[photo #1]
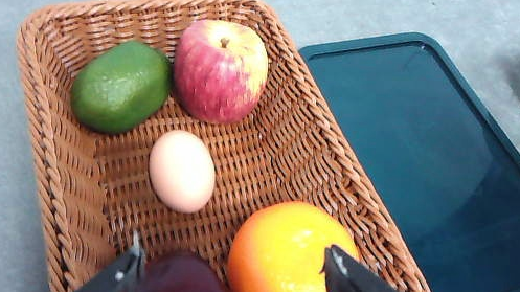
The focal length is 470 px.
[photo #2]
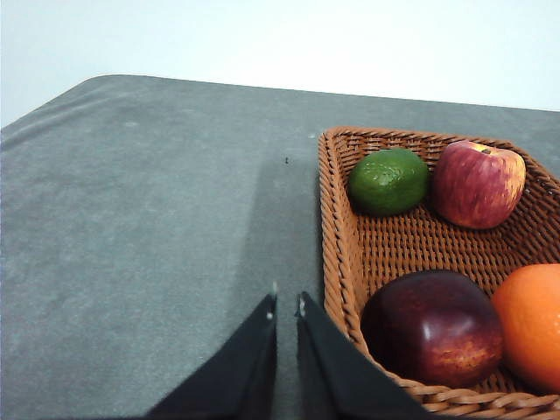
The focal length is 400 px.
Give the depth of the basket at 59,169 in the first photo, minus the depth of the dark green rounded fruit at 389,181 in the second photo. -50 mm
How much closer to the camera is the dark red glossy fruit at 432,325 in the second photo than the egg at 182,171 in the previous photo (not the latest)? 120 mm
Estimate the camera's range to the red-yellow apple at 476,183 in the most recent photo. 318 mm
